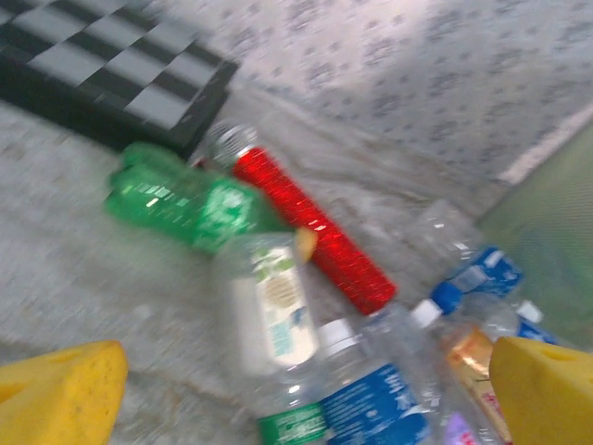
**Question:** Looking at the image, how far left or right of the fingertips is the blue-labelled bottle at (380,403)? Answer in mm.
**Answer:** 45 millimeters right

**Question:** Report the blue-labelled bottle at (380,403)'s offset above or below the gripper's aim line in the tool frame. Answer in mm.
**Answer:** 120 millimeters down

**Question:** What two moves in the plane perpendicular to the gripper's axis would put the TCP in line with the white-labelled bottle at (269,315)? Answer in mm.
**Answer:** 22 millimeters left, 75 millimeters down

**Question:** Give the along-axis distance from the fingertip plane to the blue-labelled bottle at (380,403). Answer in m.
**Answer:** 0.081 meters

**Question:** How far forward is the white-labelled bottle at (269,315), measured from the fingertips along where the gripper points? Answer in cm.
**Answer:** 10.7 centimeters

